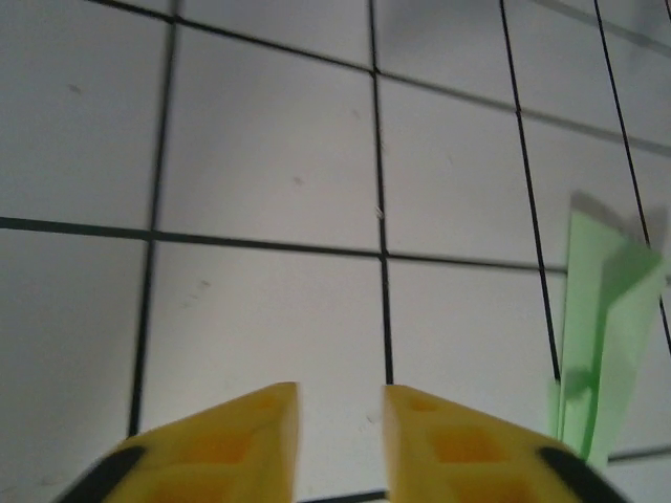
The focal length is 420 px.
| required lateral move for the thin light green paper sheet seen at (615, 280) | right |
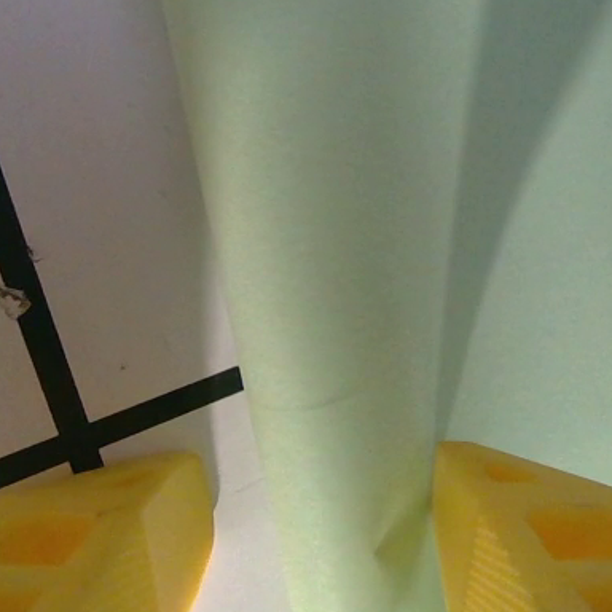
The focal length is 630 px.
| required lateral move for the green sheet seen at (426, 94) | right |
